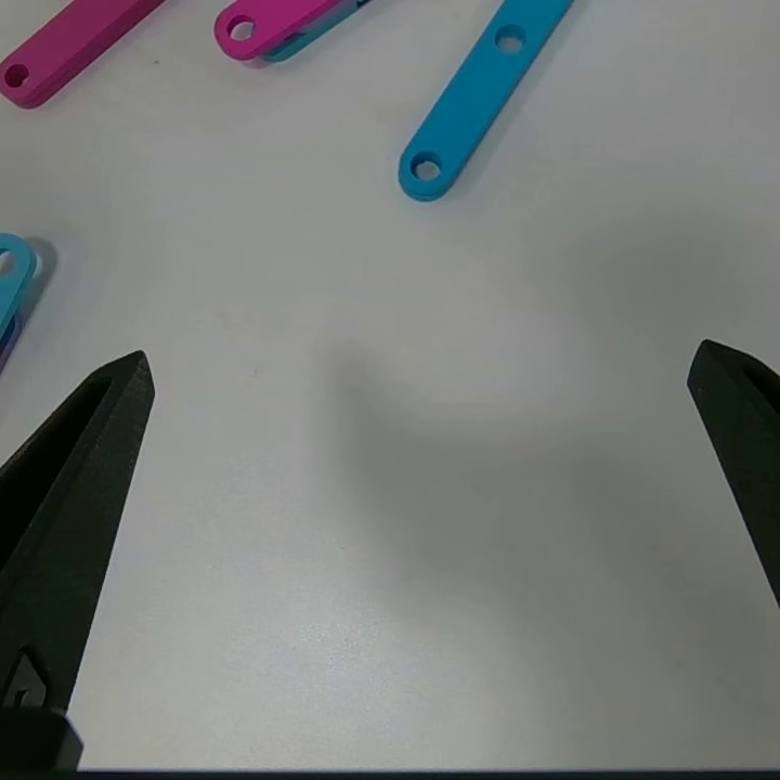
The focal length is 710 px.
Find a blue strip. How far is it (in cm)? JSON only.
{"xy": [451, 133], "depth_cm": 22.1}
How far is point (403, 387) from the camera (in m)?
0.22
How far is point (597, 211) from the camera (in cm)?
21.9
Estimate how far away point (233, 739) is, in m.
0.21
